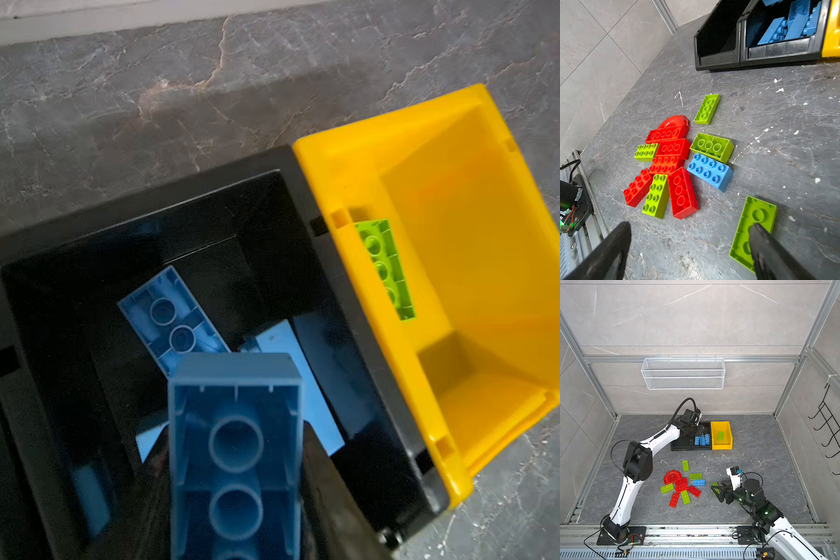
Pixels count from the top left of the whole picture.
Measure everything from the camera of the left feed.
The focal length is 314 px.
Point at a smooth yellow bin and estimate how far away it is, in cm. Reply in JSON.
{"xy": [494, 218], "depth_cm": 17.2}
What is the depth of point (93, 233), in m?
0.104
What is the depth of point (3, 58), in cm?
18.7
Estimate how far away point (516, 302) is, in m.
0.178
